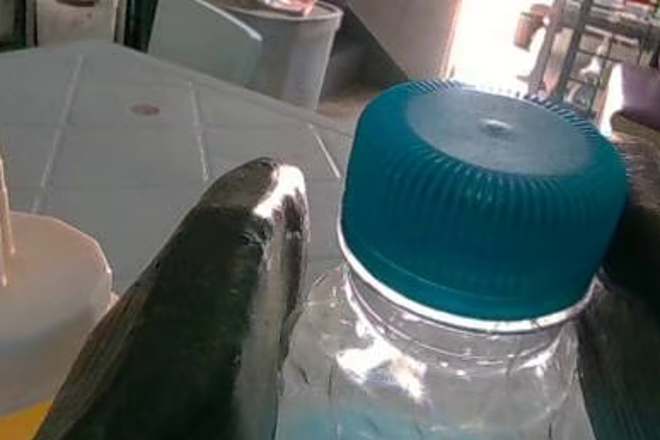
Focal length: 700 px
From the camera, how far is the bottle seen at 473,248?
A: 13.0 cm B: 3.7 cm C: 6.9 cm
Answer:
C
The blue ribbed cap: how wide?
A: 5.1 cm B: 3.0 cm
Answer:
B
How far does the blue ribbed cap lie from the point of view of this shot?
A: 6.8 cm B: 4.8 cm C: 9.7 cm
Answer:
A
